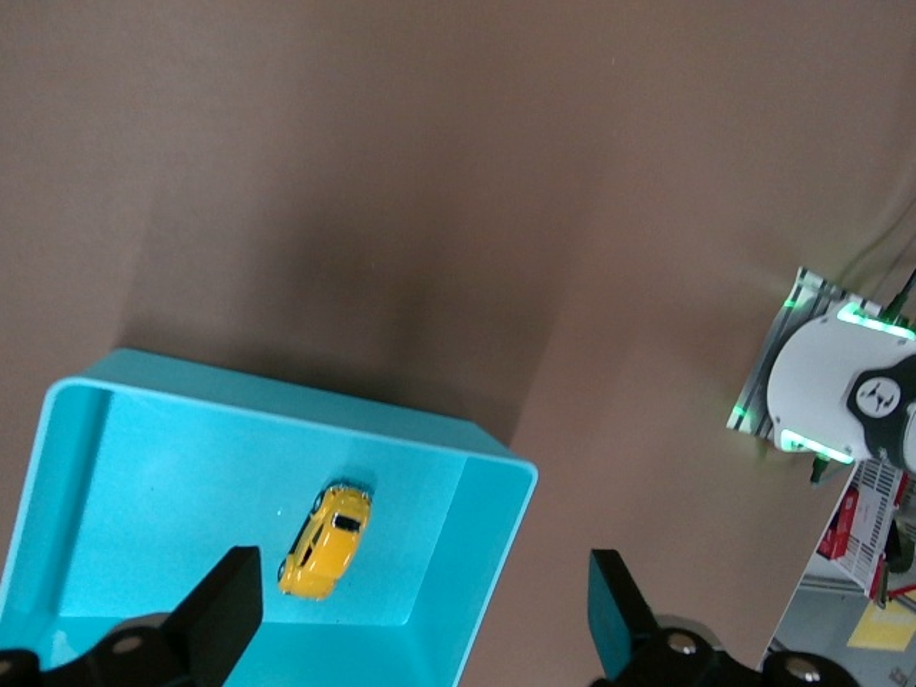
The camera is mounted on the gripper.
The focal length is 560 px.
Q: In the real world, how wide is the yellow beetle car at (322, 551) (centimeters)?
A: 4.9 centimeters.
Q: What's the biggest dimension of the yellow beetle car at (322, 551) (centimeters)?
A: 10.3 centimeters.
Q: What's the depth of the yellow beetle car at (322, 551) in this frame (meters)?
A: 0.452 meters.
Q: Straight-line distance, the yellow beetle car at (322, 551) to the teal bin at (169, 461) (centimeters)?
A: 14.0 centimeters.
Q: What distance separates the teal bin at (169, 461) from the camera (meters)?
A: 0.427 meters.
